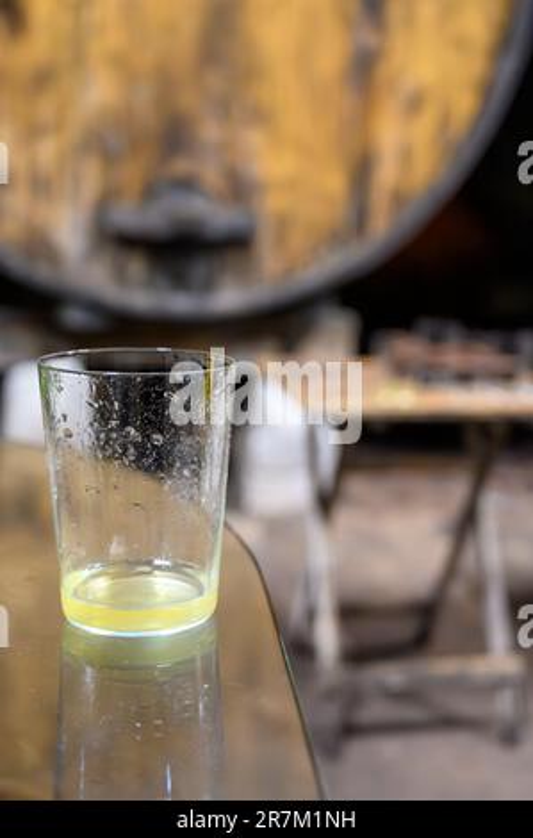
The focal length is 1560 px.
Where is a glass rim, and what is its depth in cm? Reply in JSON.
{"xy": [132, 350], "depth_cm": 74.4}
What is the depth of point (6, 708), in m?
0.573
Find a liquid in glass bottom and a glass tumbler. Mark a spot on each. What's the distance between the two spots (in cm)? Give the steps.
Liquid in glass bottom: pixel (136, 599), depth ≈ 66.6 cm
Glass tumbler: pixel (136, 485), depth ≈ 68.8 cm
Gap across the image ≈ 4.8 cm
Depth gap = 68.8 - 66.6 = 2.2 cm
Total distance = √(gap across the image² + depth gap²) = √(4.8² + 2.2²) = 5.3 cm
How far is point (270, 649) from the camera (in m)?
0.624
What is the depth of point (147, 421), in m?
0.671
